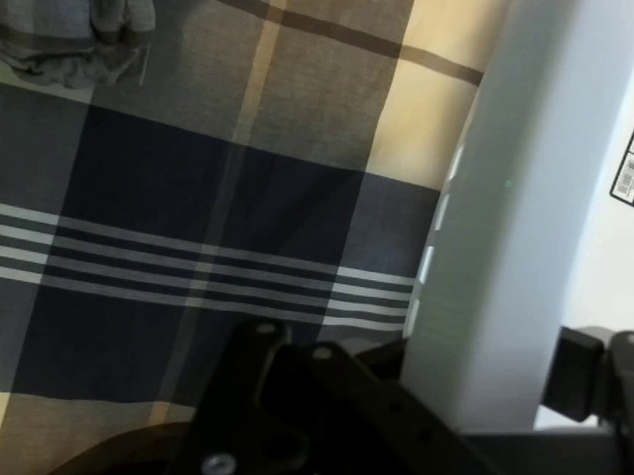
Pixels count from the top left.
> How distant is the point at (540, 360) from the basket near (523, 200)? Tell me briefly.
Around 3.5 centimeters.
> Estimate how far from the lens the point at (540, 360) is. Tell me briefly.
The camera is 11.0 centimeters from the point at (540, 360).
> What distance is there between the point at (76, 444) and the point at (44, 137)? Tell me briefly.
About 17.4 centimeters apart.
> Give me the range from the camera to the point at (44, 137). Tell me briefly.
It's about 30.6 centimeters away.
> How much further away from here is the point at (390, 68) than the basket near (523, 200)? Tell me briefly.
The point at (390, 68) sits 22.5 centimeters further back.
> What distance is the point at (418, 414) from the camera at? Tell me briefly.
About 9.1 centimeters.
